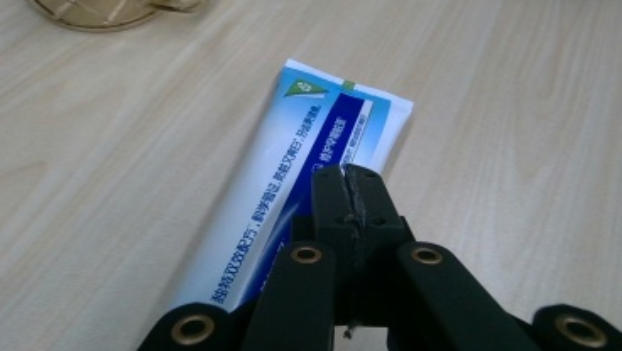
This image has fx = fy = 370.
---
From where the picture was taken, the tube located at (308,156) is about 14.5 centimeters away.
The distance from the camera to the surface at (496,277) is 13.7 centimeters.
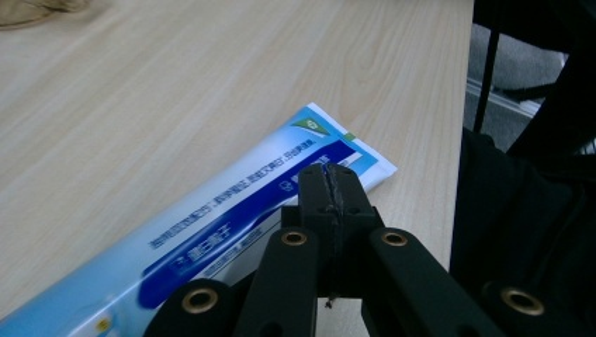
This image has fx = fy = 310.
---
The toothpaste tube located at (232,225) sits 12.4 centimeters from the camera.
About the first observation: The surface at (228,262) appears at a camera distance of 12.7 centimeters.
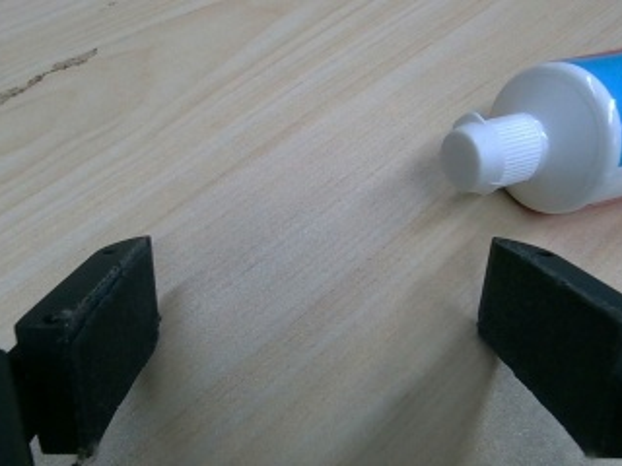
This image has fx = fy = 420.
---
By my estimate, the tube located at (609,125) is 9.6 centimeters from the camera.
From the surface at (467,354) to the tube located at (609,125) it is 6.0 centimeters.
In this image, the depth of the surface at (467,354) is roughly 10.4 centimeters.
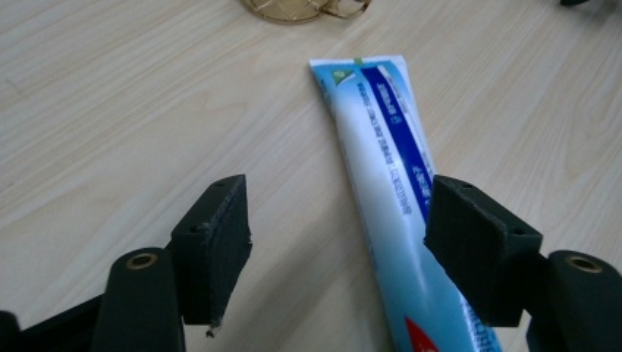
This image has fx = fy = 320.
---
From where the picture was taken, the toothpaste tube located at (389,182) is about 14.4 centimeters away.
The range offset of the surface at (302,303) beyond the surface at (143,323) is 9.0 centimeters.
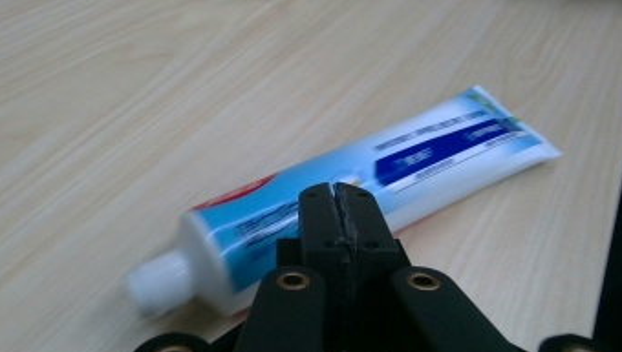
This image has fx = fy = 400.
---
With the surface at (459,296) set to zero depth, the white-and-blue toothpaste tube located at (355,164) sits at 8.9 centimeters.
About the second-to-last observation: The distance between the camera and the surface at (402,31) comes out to 22.0 centimeters.
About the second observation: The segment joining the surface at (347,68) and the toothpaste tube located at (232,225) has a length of 13.2 centimeters.
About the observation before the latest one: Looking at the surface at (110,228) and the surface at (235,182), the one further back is the surface at (110,228).
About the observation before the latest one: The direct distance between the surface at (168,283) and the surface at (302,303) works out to 9.2 centimeters.
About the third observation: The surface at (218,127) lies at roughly 13.3 centimeters from the camera.
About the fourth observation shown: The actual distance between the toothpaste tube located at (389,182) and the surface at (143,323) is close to 11.4 centimeters.
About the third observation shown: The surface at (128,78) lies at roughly 14.1 centimeters from the camera.
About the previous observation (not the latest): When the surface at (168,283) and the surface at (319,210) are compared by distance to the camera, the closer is the surface at (168,283).
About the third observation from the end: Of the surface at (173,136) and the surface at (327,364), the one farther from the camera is the surface at (173,136).
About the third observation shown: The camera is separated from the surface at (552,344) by 7.5 centimeters.
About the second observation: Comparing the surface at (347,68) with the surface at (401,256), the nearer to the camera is the surface at (401,256).
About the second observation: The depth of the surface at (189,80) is 17.3 centimeters.
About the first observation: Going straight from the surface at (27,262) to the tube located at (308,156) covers 10.2 centimeters.
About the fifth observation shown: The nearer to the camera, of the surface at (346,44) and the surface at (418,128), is the surface at (418,128).
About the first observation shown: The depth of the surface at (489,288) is 13.5 centimeters.
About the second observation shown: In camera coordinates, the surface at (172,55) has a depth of 18.1 centimeters.
